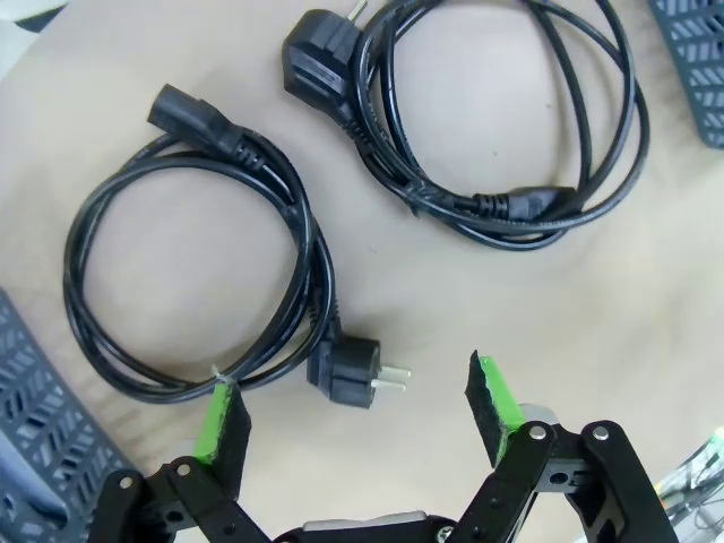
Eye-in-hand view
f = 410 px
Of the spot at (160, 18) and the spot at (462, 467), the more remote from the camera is the spot at (462, 467).
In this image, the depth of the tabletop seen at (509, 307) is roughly 9in.
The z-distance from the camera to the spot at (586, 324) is 10in.
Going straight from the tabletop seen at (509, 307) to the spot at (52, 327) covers 11in.
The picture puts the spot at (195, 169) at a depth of 8in.
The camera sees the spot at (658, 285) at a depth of 9in.
